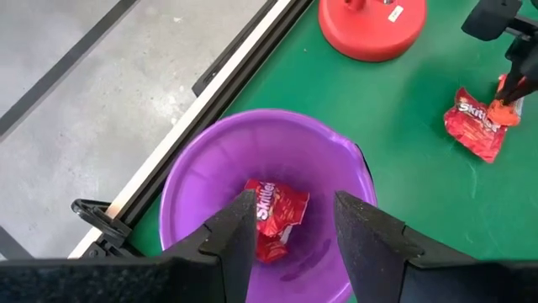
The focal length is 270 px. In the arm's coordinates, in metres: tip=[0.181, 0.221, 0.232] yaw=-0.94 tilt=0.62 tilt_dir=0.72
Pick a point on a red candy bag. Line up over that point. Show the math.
Red candy bag: pixel (479, 134)
Where the gripper would land: (292, 218)
Gap right in the picture: about 0.244 m
Gap up in the picture: about 0.107 m
Picture right, in the arm's axes = (cos(yaw), sin(yaw)) = (cos(-0.94), sin(-0.94)) = (0.590, -0.808)
Picture up, in the arm's axes = (-sin(yaw), cos(yaw)) = (0.808, 0.590)
Move = gap right * picture right + gap up * picture up = 0.244 * (0.590, -0.808) + 0.107 * (0.808, 0.590) = (0.230, -0.134) m
Goal = tip + move = (0.181, 0.221) + (0.230, -0.134) = (0.411, 0.087) m
Length of the move = sqrt(0.230^2 + (-0.134)^2) = 0.266 m
Lined up already (within 0.02 m)? 0.266 >= 0.02, so no
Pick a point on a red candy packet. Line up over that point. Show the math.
Red candy packet: pixel (281, 202)
Where the gripper would land: (292, 218)
Gap right in the picture: about -0.011 m
Gap up in the picture: about 0.018 m
Picture right, in the arm's axes = (cos(yaw), sin(yaw)) = (cos(-0.94), sin(-0.94)) = (0.590, -0.808)
Picture up, in the arm's axes = (-sin(yaw), cos(yaw)) = (0.808, 0.590)
Move = gap right * picture right + gap up * picture up = -0.011 * (0.590, -0.808) + 0.018 * (0.808, 0.590) = (0.008, 0.020) m
Goal = tip + move = (0.181, 0.221) + (0.008, 0.020) = (0.189, 0.241) m
Length of the move = sqrt(0.008^2 + 0.020^2) = 0.022 m
Lined up already (within 0.02 m)? 0.022 >= 0.02, so no
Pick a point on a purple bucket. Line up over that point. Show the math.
Purple bucket: pixel (267, 144)
Where the gripper would land: (292, 218)
Gap right in the picture: about -0.023 m
Gap up in the picture: about 0.069 m
Picture right, in the arm's axes = (cos(yaw), sin(yaw)) = (cos(-0.94), sin(-0.94)) = (0.590, -0.808)
Picture up, in the arm's axes = (-sin(yaw), cos(yaw)) = (0.808, 0.590)
Move = gap right * picture right + gap up * picture up = -0.023 * (0.590, -0.808) + 0.069 * (0.808, 0.590) = (0.042, 0.059) m
Goal = tip + move = (0.181, 0.221) + (0.042, 0.059) = (0.223, 0.280) m
Length of the move = sqrt(0.042^2 + 0.059^2) = 0.072 m
Lined up already (within 0.02 m)? 0.072 >= 0.02, so no
